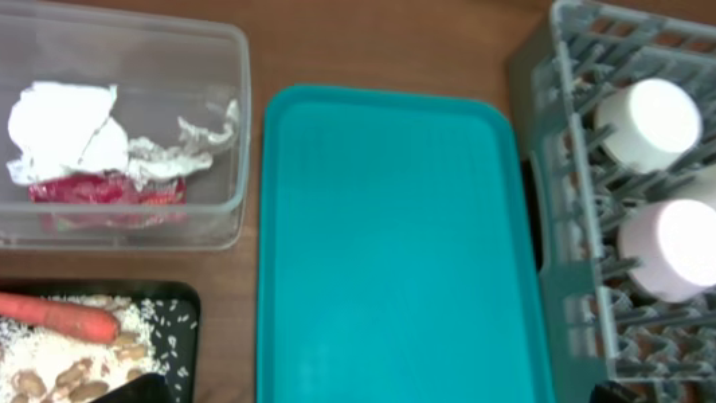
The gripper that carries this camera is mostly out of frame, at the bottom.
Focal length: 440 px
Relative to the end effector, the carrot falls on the left.
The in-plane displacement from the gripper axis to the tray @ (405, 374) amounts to 2.4cm right and 24.2cm down.
